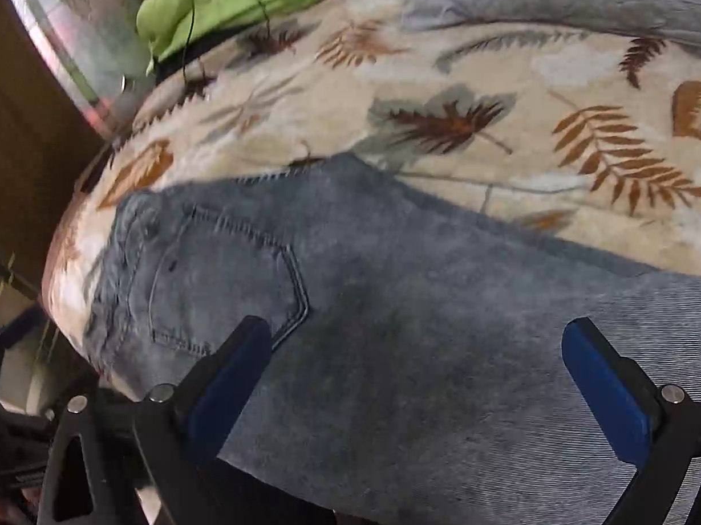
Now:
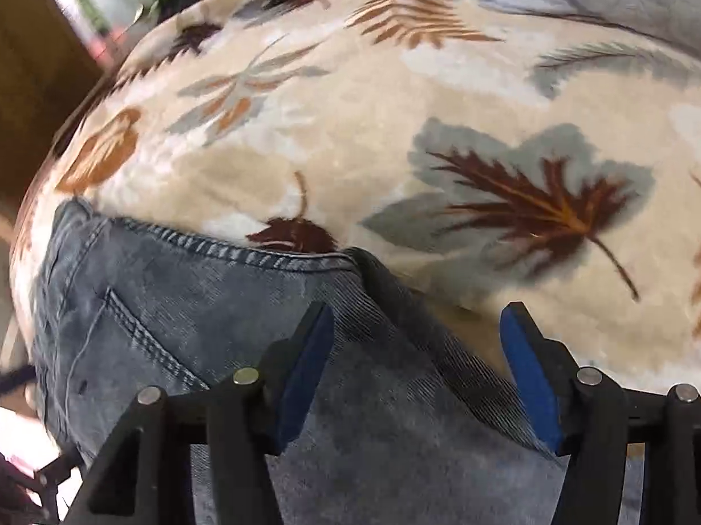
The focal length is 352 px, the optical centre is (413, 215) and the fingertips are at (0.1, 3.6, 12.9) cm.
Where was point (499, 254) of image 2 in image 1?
[422, 148]
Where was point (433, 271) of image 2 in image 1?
[387, 160]
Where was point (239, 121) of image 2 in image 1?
[256, 124]
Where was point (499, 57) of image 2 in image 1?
[414, 59]
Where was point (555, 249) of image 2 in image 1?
[455, 141]
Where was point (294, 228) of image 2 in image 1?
[307, 160]
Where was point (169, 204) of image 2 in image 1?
[220, 172]
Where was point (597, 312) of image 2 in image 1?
[482, 160]
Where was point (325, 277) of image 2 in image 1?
[330, 165]
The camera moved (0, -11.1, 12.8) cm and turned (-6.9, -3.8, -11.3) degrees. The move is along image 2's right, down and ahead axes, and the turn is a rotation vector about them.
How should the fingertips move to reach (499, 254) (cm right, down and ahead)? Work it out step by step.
In image 1: (422, 148)
Lens distortion: small
Corrected for the turn = (422, 148) rotated by (6.9, 3.8, 11.3) degrees = (464, 108)
Shift in y = 108 - 254 = -146 px
Pixels from centre = 108 - 215 = -107 px
Depth = (focal length * move down - pixels from centre * move ahead) / shift = (352 * (-11.1) - (-107) * 12.8) / (-146) = (-3907.2 - (-1369.6)) / (-146) = -2537.6 / (-146) = 17.4 cm
Right of the camera ≈ 4.4 cm
Down from the camera ≈ 2.0 cm
Offset = (right, down, depth) - fingertips = (4.4, 2.0, 17.4) - (0.1, 3.6, 12.9) = (4.3, -1.6, 4.5) cm
Is that point where the fingertips would close? no
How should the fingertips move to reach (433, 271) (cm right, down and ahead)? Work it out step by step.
In image 1: (387, 160)
Lens distortion: small
Corrected for the turn = (387, 160) rotated by (6.9, 3.8, 11.3) degrees = (426, 114)
Shift in y = 114 - 271 = -157 px
Pixels from centre = 114 - 215 = -101 px
Depth = (focal length * move down - pixels from centre * move ahead) / shift = (352 * (-11.1) - (-101) * 12.8) / (-157) = (-3907.2 - (-1292.8)) / (-157) = -2614.4 / (-157) = 16.7 cm
Right of the camera = (x - centre x) * depth / focal length = (433 - 413) * 16.7 / 352 = 0.9 cm
Down from the camera = (y - centre y) * depth / focal length = (271 - 215) * 16.7 / 352 = 2.7 cm
Offset = (right, down, depth) - fingertips = (0.9, 2.7, 16.7) - (0.1, 3.6, 12.9) = (0.8, -0.9, 3.8) cm
Is that point where the fingertips would close? no
